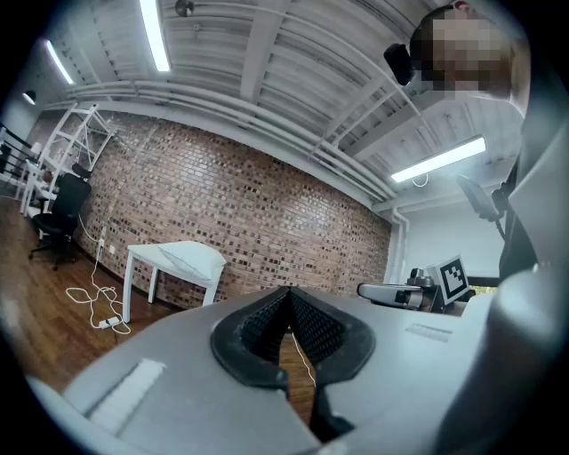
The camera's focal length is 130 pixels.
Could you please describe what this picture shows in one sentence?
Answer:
This is a wide-angle view from a gripper in a workshop-like room with a brick wall, a wooden floor, some furniture and a person whose face is pixelated at the right.
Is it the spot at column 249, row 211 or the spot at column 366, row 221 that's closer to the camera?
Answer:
the spot at column 249, row 211
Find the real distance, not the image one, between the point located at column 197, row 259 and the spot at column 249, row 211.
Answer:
roughly 0.90 meters
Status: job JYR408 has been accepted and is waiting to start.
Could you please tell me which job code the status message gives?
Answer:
The job code is JYR408.
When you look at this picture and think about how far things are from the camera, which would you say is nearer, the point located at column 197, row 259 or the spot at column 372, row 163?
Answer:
That's the point located at column 197, row 259.
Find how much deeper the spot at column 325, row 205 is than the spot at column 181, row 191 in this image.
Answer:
Around 0.66 meters, I think.
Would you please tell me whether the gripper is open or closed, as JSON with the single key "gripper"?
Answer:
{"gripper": "closed"}
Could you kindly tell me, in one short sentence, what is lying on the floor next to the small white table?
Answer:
A white cable is lying on the floor next to the small white table.
